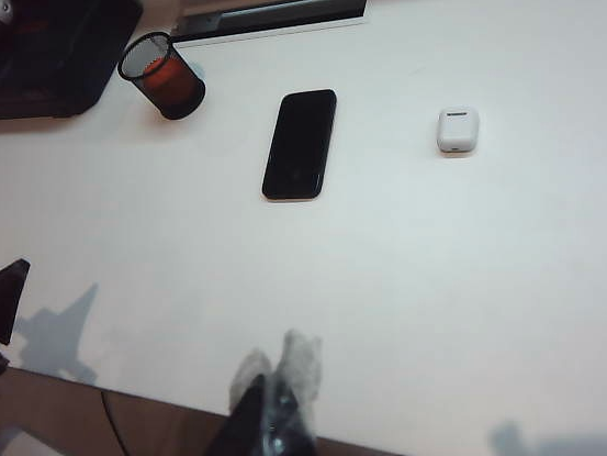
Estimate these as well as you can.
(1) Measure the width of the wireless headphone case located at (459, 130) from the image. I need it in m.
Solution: 0.046 m
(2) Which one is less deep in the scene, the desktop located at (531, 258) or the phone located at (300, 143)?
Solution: the desktop
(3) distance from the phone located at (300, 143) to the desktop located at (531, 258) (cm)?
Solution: 31.2 cm
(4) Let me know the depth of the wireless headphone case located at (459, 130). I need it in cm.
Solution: 57.0 cm
